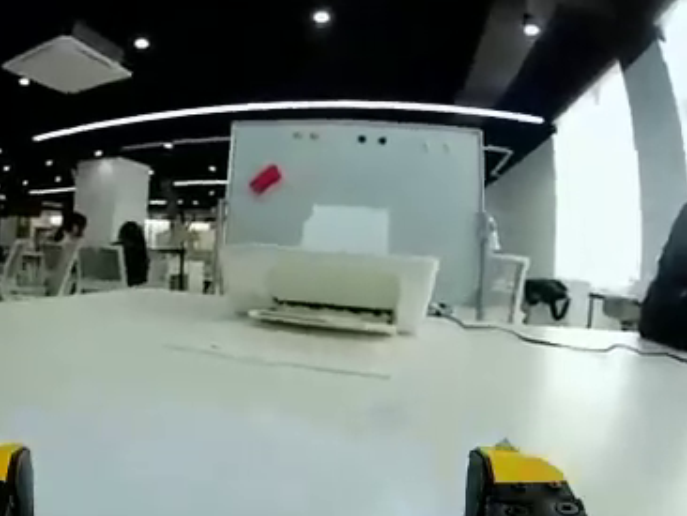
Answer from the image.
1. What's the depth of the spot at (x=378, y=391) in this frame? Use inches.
15.2 in.
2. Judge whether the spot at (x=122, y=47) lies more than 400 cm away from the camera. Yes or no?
No.
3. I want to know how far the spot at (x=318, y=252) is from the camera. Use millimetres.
750 mm.
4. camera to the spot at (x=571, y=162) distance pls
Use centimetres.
375.3 cm.
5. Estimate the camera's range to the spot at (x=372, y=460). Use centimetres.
23.6 cm.
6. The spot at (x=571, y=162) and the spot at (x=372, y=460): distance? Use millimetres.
4498 mm.
